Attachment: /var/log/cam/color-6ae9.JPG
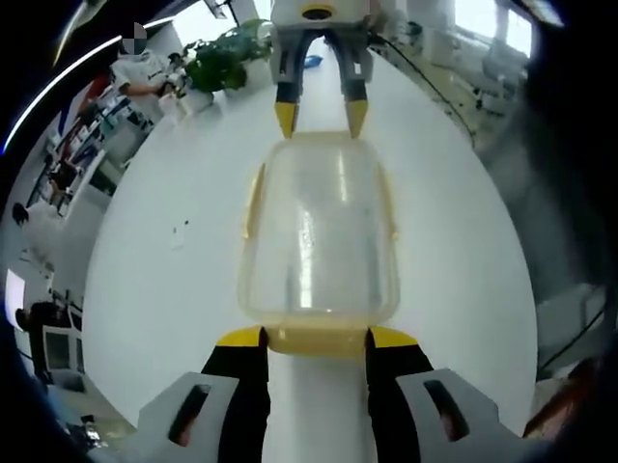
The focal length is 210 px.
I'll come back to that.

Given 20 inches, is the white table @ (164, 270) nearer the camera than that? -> yes
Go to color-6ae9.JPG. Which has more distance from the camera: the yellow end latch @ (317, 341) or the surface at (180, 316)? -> the surface at (180, 316)
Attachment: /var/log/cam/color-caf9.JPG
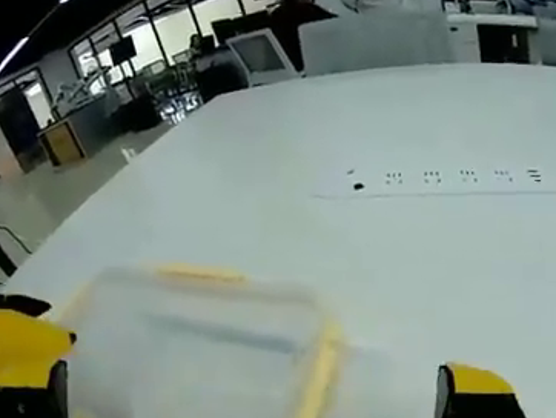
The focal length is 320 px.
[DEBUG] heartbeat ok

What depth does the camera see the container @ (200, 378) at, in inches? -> ~7.8 inches
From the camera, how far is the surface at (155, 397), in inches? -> ~7.4 inches
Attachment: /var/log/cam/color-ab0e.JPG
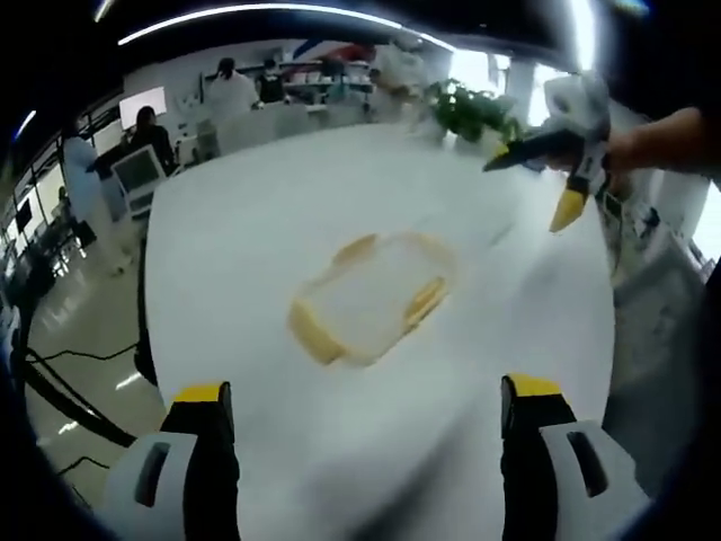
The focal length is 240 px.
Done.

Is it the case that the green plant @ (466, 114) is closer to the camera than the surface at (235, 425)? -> no
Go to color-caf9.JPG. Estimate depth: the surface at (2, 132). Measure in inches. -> ~144.5 inches
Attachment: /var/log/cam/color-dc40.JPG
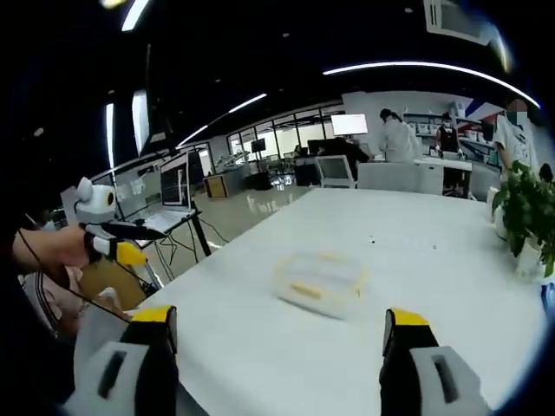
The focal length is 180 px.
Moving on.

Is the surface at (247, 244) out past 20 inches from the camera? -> yes
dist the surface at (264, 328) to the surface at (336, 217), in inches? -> ~20.8 inches
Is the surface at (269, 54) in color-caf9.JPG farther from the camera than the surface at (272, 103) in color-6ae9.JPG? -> yes
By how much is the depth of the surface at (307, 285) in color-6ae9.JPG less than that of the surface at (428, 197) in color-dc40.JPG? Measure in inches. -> 21.4 inches
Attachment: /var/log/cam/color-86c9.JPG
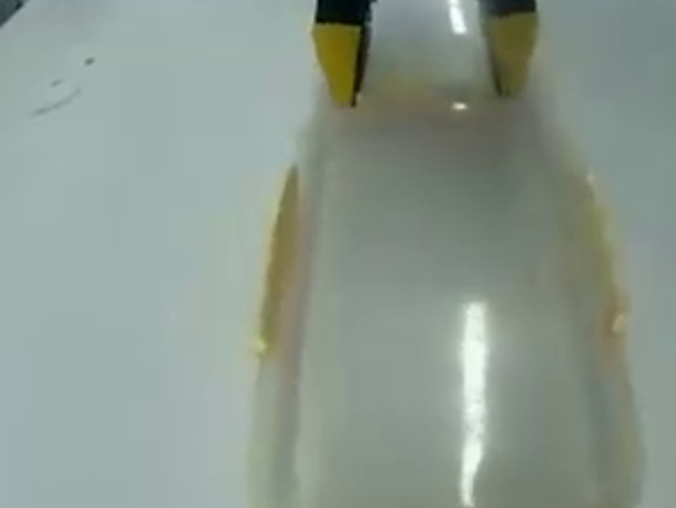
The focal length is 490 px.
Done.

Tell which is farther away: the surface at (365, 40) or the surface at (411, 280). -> the surface at (365, 40)
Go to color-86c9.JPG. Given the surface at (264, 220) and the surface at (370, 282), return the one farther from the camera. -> the surface at (264, 220)
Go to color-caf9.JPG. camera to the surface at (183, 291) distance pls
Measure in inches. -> ~10.9 inches
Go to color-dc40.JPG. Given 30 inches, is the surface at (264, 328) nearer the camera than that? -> yes
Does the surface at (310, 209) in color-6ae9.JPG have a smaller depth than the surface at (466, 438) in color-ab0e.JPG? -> no
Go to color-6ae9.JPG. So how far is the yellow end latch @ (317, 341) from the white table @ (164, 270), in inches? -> ~13.5 inches
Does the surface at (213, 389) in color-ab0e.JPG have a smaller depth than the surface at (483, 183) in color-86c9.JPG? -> yes
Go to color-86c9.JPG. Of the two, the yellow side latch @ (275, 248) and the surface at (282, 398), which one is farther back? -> the yellow side latch @ (275, 248)
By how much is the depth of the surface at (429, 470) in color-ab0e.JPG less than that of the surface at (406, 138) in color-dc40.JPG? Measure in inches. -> 49.8 inches
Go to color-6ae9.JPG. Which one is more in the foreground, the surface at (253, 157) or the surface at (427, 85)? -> the surface at (253, 157)
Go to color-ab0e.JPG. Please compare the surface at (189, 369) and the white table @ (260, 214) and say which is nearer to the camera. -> the surface at (189, 369)
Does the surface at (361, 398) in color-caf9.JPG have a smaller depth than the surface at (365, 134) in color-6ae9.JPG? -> yes
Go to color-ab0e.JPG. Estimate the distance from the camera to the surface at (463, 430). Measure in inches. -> ~5.7 inches
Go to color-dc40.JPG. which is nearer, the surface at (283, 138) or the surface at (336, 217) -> the surface at (336, 217)
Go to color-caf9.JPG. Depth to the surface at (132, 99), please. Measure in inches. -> ~150.2 inches
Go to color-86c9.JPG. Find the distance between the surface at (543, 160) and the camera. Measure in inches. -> ~7.3 inches
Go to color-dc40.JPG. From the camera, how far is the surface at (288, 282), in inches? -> ~16.9 inches
